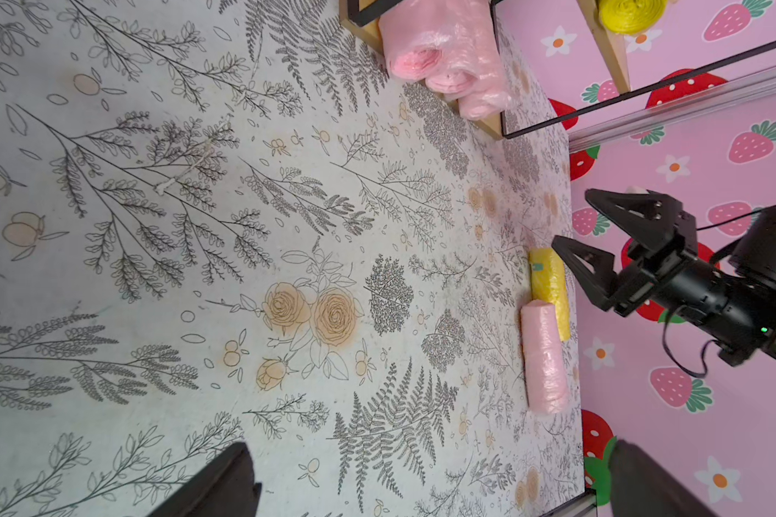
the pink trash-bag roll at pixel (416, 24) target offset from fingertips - 1.8 cm to the left; 10.4 cm up; 27.9 cm forward
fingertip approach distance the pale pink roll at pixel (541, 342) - 32.3 cm
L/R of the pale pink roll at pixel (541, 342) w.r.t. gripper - right
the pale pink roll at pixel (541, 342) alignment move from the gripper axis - 13.8 cm to the right; 24.2 cm down
